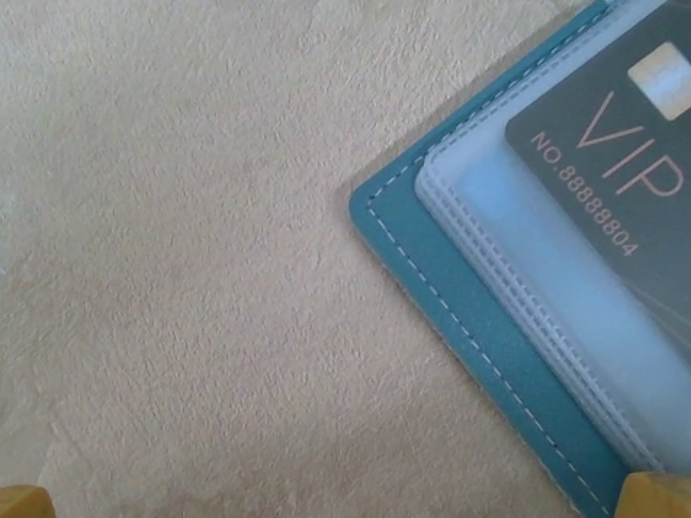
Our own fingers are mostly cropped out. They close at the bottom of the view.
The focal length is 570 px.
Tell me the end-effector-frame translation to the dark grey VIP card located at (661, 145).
2.2 inches to the right, then 2.1 inches up, then 1.0 inches forward.

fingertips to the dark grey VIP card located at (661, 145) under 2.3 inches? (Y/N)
N.

